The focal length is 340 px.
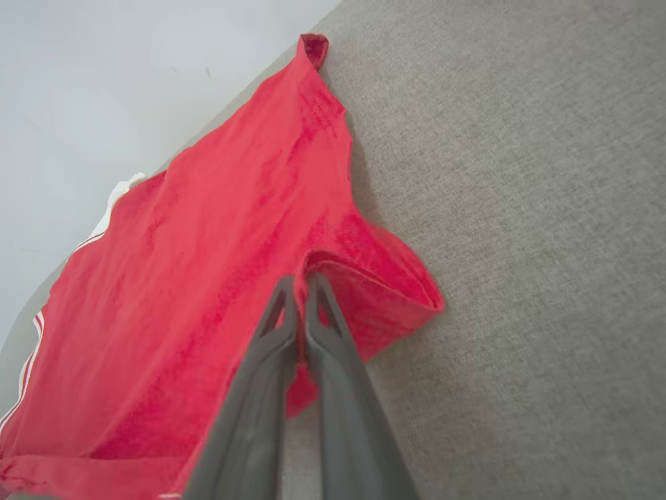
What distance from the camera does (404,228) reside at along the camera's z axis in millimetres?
159

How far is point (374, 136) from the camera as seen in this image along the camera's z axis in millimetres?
200

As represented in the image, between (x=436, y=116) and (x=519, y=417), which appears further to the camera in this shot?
(x=436, y=116)

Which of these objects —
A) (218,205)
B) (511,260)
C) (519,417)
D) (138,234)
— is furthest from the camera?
(138,234)

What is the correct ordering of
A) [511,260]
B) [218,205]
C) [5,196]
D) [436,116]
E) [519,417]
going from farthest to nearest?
[5,196] → [218,205] → [436,116] → [511,260] → [519,417]

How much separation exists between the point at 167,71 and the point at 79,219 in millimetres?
355

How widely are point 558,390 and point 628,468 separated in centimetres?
2.5

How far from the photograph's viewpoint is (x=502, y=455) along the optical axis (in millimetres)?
105

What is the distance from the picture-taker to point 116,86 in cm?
51.2

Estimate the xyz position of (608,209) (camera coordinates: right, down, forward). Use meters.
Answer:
(0.095, -0.014, 0.122)

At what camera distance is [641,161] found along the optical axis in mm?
123

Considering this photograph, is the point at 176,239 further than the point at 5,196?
No

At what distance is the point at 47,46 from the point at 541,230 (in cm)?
63.8

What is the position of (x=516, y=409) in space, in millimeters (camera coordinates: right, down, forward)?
(59, 51, 109)

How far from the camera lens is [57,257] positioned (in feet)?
2.300

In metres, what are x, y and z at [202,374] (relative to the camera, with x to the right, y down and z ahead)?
(-0.071, 0.068, 0.178)

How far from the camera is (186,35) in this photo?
490 mm

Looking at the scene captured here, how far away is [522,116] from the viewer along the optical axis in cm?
15.6

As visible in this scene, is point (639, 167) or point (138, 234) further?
point (138, 234)

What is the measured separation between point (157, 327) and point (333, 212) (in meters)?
0.147

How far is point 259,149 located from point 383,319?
175 millimetres

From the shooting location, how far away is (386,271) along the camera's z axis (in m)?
0.147

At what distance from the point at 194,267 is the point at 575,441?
219 millimetres
